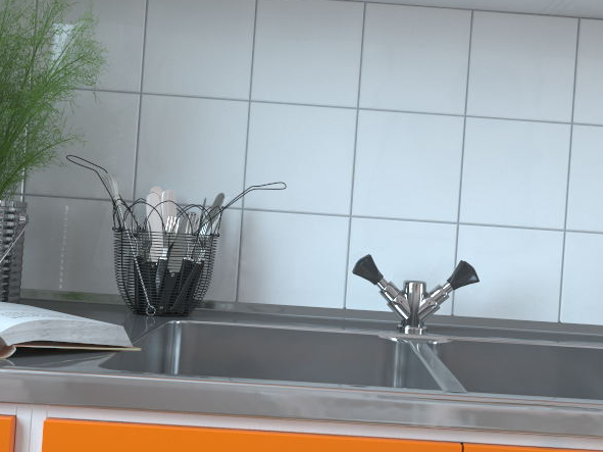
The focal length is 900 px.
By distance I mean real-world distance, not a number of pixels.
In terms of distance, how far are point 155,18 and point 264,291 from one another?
1.65ft

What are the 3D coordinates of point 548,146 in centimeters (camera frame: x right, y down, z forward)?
(43, -14, 155)

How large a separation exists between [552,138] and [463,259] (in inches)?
10.3

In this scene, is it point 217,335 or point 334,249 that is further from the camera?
point 334,249

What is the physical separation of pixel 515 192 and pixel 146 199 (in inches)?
25.1

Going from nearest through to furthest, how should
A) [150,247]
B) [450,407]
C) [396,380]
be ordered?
[450,407]
[396,380]
[150,247]

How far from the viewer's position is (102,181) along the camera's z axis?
1.44 m

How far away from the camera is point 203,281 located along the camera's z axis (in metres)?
1.42

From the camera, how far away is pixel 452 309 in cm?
156

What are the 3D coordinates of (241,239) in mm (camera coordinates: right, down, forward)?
(-103, 23, 1565)

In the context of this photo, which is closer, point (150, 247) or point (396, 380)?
point (396, 380)

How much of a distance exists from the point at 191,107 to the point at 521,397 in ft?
2.85

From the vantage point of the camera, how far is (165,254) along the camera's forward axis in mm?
1484

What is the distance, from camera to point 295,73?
5.12ft

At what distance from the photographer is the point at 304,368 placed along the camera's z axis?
1388 millimetres

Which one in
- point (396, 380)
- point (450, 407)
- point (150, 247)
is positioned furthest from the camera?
point (150, 247)

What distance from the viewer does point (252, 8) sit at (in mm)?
1561

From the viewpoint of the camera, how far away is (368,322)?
1.51m

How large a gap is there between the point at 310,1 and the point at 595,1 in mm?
475

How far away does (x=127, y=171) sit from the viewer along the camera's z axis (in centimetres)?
157

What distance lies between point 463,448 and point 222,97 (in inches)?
33.8

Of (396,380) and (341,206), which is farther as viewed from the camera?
(341,206)

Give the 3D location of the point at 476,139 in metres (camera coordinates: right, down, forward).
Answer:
(0.30, -0.15, 1.55)
